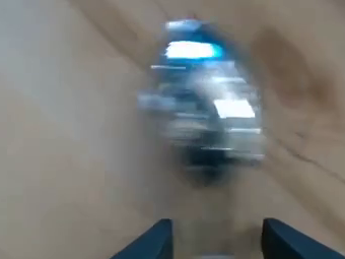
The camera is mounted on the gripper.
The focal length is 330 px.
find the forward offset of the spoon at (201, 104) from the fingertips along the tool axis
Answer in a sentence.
In the gripper's forward direction, the gap from the tips to the spoon at (201, 104) measures 6mm.
